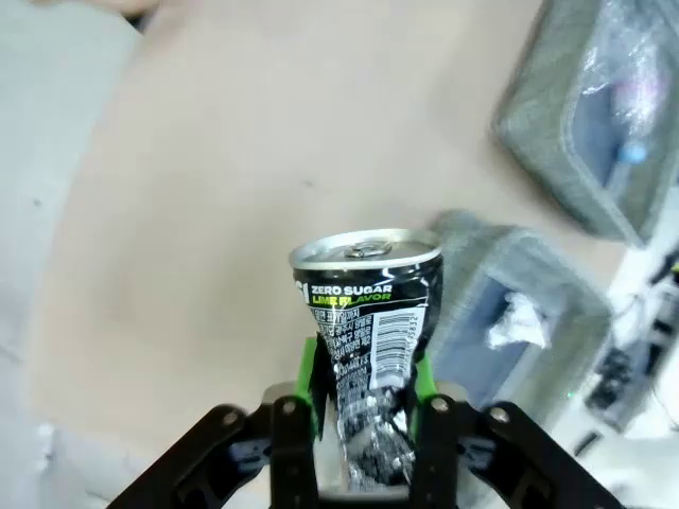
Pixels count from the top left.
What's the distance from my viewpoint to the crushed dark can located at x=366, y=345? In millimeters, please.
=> Estimated at 115 mm.
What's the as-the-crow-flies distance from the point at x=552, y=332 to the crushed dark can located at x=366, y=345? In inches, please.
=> Estimated: 14.8 in.
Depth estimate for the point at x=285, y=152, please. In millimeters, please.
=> Somewhere near 278 mm.
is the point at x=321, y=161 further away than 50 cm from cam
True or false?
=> False
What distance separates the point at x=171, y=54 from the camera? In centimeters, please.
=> Close to 23.1 cm.
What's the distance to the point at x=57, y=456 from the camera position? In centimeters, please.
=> 30.2 cm, roughly.
